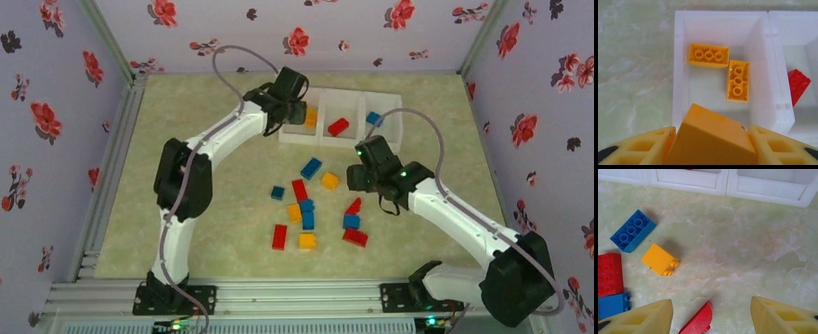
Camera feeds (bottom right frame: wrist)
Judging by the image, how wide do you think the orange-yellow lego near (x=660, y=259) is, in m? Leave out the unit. 0.03
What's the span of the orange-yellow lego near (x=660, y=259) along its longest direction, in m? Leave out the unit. 0.05
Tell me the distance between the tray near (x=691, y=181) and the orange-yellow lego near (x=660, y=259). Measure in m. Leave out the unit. 0.12
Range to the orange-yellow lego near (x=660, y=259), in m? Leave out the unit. 0.19
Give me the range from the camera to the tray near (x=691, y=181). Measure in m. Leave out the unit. 0.20
